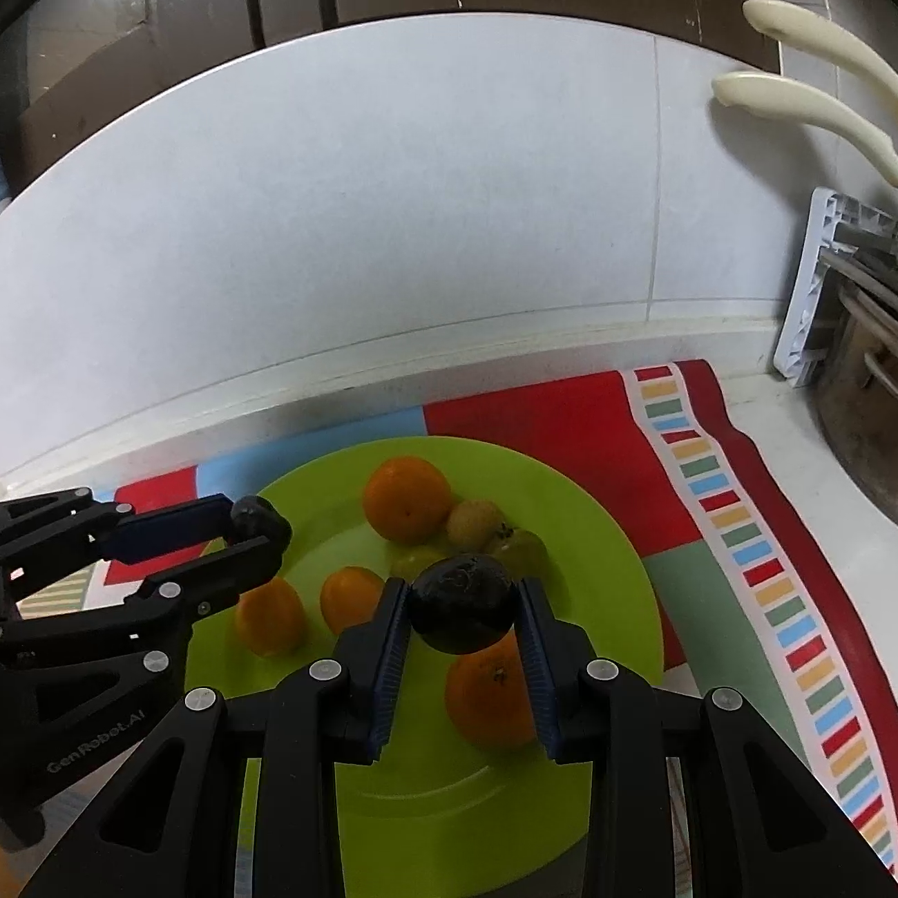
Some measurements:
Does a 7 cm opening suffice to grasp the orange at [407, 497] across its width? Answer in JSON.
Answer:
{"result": true}
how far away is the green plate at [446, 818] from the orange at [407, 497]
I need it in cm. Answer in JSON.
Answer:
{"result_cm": 13}
